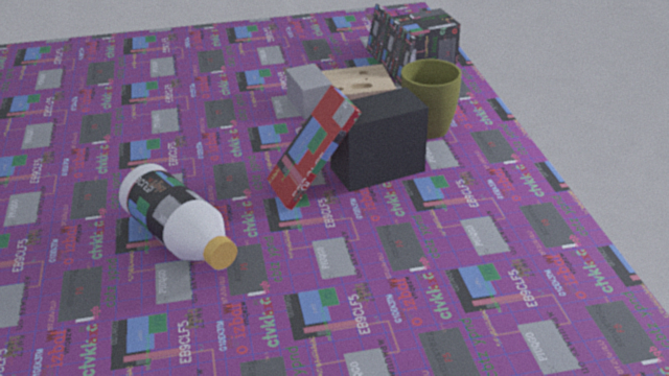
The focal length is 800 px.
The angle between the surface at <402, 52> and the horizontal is 78 degrees.
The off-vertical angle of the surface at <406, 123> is 0 degrees.
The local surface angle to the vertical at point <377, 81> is 89 degrees.
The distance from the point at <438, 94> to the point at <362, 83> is 169 mm.
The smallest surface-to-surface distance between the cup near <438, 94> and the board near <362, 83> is 62 mm.
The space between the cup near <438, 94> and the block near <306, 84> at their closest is 92 mm.
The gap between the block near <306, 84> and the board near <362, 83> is 7 mm.
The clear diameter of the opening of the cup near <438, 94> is 65 mm.
